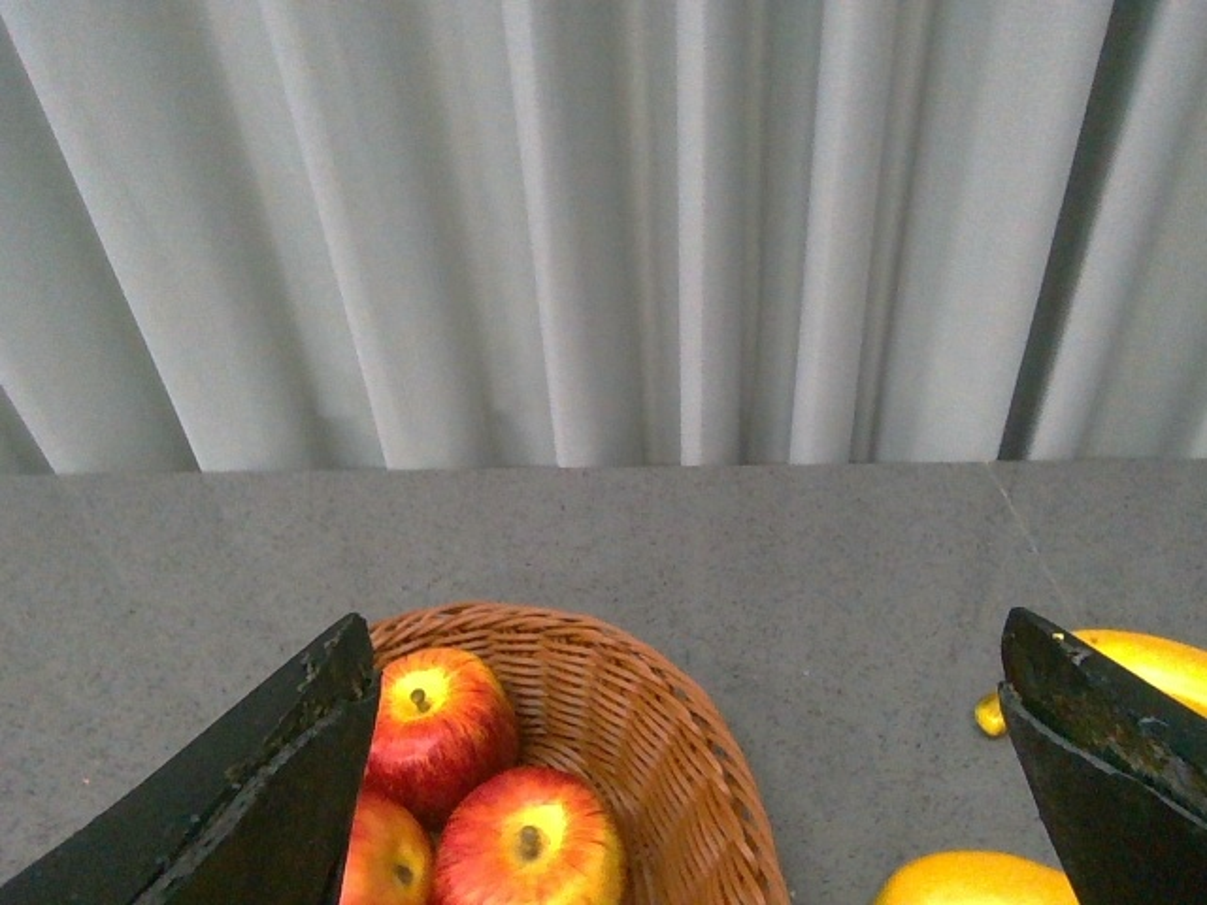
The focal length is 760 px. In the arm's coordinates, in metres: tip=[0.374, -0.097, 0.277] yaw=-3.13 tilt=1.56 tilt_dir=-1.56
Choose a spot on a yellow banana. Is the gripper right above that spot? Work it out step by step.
Yellow banana: at (1166, 664)
Where the gripper would land: below the picture
Offset right in the picture ≈ 0.253 m
Offset up in the picture ≈ 0.182 m
Picture right, in the arm's axes = (cos(yaw), sin(yaw)) = (cos(-3.13), sin(-3.13)) = (-1.000, -0.012)
Picture up, in the arm's axes = (-sin(yaw), cos(yaw)) = (0.012, -1.000)
Move = offset right × picture right + offset up × picture up = 0.253 × (-1.000, -0.012) + 0.182 × (0.012, -1.000) = (-0.251, -0.185) m
New position = tip + move = (0.374, -0.097) + (-0.251, -0.185) = (0.123, -0.282) m
Length of the move = √((-0.251)² + (-0.185)²) = 0.312 m
Lined up (within 0.02 m)? 0.312 ≥ 0.02, so no
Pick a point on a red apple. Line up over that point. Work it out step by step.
Red apple: at (446, 734)
Where the gripper would land: below the picture
Offset right in the picture ≈ -0.079 m
Offset up in the picture ≈ 0.128 m
Picture right, in the arm's axes = (cos(yaw), sin(yaw)) = (cos(-3.13), sin(-3.13)) = (-1.000, -0.012)
Picture up, in the arm's axes = (-sin(yaw), cos(yaw)) = (0.012, -1.000)
Move = offset right × picture right + offset up × picture up = -0.079 × (-1.000, -0.012) + 0.128 × (0.012, -1.000) = (0.081, -0.127) m
New position = tip + move = (0.374, -0.097) + (0.081, -0.127) = (0.455, -0.224) m
Length of the move = √(0.081² + (-0.127)²) = 0.151 m
Already lined up (within 0.02 m)? 0.151 ≥ 0.02, so no
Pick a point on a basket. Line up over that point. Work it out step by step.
Basket: at (610, 711)
Where the gripper would land: below the picture
Offset right in the picture ≈ -0.014 m
Offset up in the picture ≈ 0.164 m
Picture right, in the arm's axes = (cos(yaw), sin(yaw)) = (cos(-3.13), sin(-3.13)) = (-1.000, -0.012)
Picture up, in the arm's axes = (-sin(yaw), cos(yaw)) = (0.012, -1.000)
Move = offset right × picture right + offset up × picture up = -0.014 × (-1.000, -0.012) + 0.164 × (0.012, -1.000) = (0.016, -0.164) m
New position = tip + move = (0.374, -0.097) + (0.016, -0.164) = (0.390, -0.261) m
Length of the move = √(0.016² + (-0.164)²) = 0.165 m
Already lined up (within 0.02 m)? 0.165 ≥ 0.02, so no
